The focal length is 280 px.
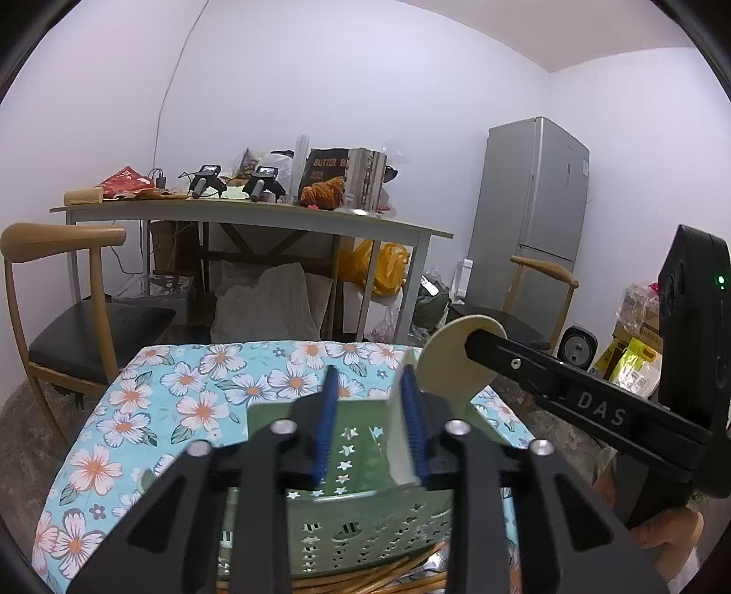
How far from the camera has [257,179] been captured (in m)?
0.924

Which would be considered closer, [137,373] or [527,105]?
[137,373]

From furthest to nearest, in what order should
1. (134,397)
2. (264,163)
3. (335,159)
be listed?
(264,163)
(335,159)
(134,397)

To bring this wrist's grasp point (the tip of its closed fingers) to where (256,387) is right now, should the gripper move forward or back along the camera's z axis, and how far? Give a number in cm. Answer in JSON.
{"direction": "forward", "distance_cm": 21.6}

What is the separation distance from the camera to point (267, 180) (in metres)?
0.946

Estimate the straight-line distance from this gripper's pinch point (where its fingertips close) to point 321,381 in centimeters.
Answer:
26.4

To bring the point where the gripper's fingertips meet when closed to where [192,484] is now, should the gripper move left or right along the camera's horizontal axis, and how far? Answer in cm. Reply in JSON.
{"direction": "left", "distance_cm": 4.2}

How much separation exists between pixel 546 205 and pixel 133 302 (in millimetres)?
2096

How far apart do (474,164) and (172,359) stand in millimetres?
2254

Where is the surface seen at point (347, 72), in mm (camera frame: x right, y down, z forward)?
(-129, -1690, 1481)

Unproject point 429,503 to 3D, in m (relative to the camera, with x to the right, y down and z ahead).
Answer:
(0.035, 0.106, 0.124)

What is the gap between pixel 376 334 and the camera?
1453 mm

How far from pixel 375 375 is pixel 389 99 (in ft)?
6.561

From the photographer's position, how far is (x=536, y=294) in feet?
5.448

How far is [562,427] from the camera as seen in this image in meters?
1.051

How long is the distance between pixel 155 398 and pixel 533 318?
2.038m

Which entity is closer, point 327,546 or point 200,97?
point 327,546

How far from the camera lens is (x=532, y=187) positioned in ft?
4.567

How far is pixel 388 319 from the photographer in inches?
56.82

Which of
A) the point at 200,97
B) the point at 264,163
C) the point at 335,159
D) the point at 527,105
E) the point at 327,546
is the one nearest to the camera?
the point at 327,546

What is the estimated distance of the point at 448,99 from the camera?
1645mm

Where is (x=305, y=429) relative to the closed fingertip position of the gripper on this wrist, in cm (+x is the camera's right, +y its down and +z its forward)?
(-1.8, 0.1, -5.3)

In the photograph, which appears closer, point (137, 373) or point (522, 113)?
point (137, 373)

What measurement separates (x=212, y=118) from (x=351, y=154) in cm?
166.2

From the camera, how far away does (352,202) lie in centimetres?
63.7

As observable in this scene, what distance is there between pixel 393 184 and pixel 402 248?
52.1 centimetres

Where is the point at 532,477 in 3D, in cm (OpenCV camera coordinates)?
(4.3, 4.4, 5.4)
